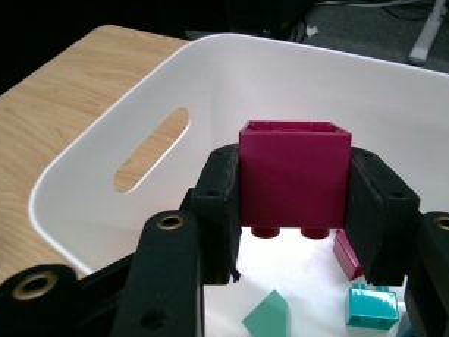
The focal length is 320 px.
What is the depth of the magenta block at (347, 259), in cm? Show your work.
True size ≈ 3.7 cm
Edges: (335, 235), (356, 277)
Size in pixels = √((356 − 335)² + (277 − 235)²) = 47 px
Distance = focal length × true size ÷ size in pixels = 320 × 3.7 ÷ 47 = 25.2 cm
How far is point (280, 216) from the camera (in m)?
0.100
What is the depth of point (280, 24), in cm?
162.3
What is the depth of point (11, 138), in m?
0.424
